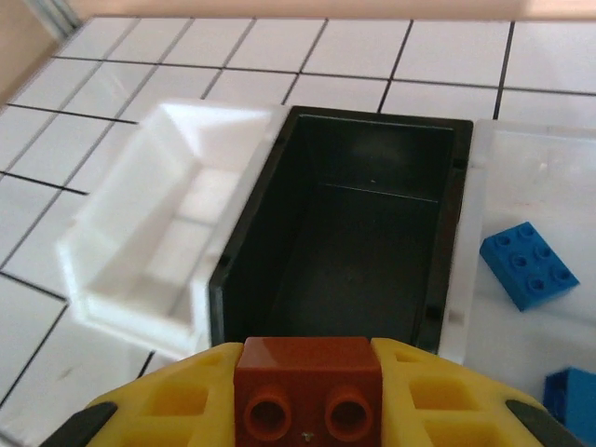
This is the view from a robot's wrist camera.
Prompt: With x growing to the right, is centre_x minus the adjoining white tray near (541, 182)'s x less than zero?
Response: Yes.

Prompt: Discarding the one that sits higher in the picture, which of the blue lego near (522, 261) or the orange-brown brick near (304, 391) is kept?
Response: The orange-brown brick.

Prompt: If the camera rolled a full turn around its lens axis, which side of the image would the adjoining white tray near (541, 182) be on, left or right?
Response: Right.

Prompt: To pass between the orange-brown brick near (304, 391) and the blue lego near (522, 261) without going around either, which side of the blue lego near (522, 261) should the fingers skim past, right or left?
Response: Left.

